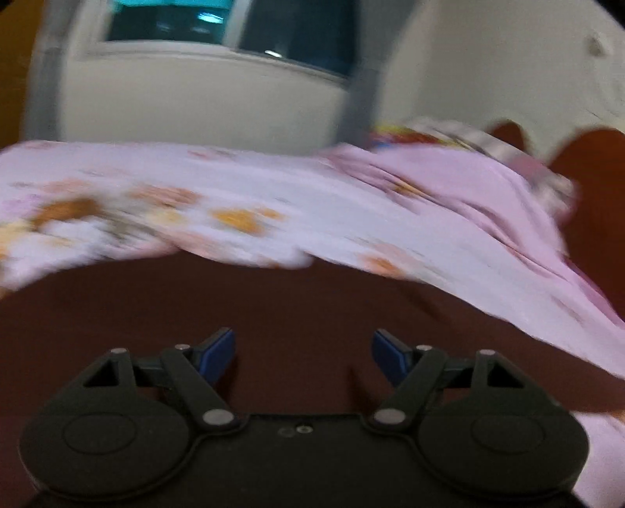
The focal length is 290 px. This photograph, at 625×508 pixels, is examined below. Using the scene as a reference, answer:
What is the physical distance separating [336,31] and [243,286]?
1825 mm

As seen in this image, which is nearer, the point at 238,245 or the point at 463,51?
the point at 238,245

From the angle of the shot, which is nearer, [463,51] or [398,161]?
[398,161]

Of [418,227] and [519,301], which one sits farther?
[418,227]

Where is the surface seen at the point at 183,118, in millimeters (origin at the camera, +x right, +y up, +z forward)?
(-672, 797, 1346)

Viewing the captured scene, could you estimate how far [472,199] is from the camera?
61.1 cm

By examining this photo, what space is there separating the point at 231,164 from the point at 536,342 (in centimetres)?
71.4

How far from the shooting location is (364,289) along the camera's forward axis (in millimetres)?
300

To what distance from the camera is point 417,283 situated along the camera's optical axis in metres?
0.336

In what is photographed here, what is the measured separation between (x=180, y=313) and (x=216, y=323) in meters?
0.030

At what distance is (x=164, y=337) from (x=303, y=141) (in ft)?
5.481

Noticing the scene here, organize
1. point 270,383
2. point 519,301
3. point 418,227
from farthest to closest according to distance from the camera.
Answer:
point 418,227
point 519,301
point 270,383

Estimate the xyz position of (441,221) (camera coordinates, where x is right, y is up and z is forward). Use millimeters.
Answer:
(304, 96, 601)

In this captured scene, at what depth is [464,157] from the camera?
0.646 metres

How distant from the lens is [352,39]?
1.396m

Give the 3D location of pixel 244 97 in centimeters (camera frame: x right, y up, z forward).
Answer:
(-34.5, 93.0, 140.9)

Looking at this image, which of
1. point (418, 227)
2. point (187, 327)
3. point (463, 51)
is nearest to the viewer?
point (187, 327)

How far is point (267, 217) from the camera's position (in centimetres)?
42.1

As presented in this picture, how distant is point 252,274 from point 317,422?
230 mm

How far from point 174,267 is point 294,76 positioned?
1.604m

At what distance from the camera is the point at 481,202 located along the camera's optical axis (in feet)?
1.973

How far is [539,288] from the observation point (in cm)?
47.4

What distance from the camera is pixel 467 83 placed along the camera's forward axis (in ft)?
4.021
